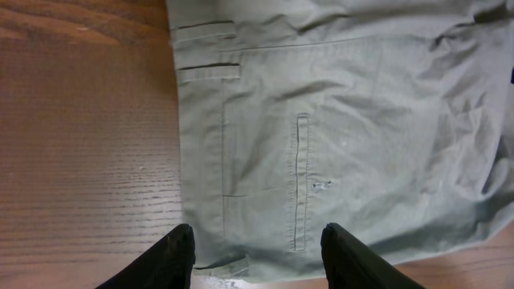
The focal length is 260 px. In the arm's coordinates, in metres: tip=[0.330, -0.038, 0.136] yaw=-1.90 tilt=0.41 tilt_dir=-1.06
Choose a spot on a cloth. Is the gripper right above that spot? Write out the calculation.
Cloth: pixel (343, 92)
Where the gripper would land: (212, 158)
Gap right in the picture ≈ 0.127 m
Gap up in the picture ≈ 0.060 m
Picture right, in the arm's axes = (cos(yaw), sin(yaw)) = (cos(-1.90), sin(-1.90)) = (-0.323, -0.946)
Picture up, in the arm's axes = (-sin(yaw), cos(yaw)) = (0.946, -0.323)
Move = gap right × picture right + gap up × picture up = 0.127 × (-0.323, -0.946) + 0.060 × (0.946, -0.323) = (0.016, -0.140) m
Goal = tip + move = (0.330, -0.038) + (0.016, -0.140) = (0.346, -0.178) m
Distance to move = √(0.016² + (-0.140)²) = 0.141 m
Lined up (within 0.02 m)? 0.141 ≥ 0.02, so no
